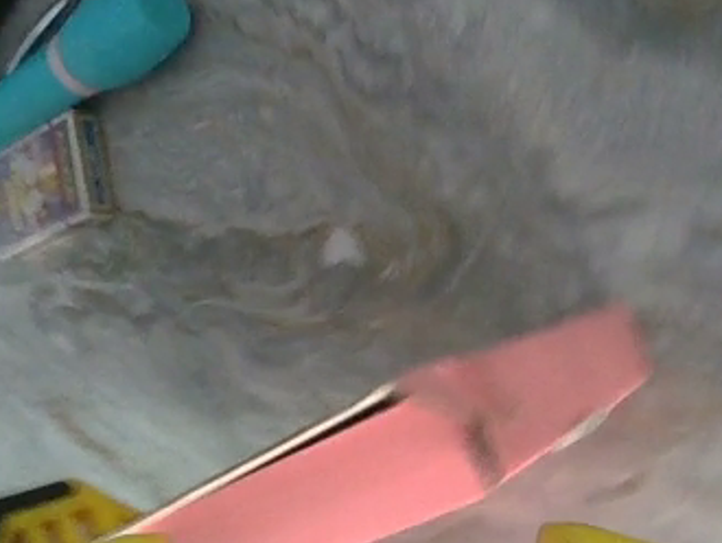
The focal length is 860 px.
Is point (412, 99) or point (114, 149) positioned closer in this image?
point (412, 99)

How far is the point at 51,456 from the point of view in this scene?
49.2 cm

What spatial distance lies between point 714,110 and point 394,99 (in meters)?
0.13

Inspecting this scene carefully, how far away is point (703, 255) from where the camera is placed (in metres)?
0.29

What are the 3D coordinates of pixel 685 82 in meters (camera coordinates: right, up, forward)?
(0.112, 0.065, 0.294)

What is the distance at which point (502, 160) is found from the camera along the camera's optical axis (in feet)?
1.09

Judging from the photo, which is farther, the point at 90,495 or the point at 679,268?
the point at 679,268

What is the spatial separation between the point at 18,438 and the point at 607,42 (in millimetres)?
400

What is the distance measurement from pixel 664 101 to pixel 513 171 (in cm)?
6.1

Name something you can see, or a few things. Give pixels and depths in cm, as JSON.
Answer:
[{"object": "small card", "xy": [49, 185], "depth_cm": 46.0}]

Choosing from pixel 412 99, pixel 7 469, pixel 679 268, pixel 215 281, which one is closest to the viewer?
pixel 679 268

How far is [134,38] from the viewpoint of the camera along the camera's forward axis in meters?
0.40

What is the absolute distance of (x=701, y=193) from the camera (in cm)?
29.2

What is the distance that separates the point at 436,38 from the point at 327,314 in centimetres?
12.7

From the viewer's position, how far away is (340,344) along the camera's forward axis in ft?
1.24

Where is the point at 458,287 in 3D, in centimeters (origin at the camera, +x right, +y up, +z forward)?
(3.9, -0.6, 34.5)

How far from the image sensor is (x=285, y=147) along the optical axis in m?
0.39

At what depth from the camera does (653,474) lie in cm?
30.3
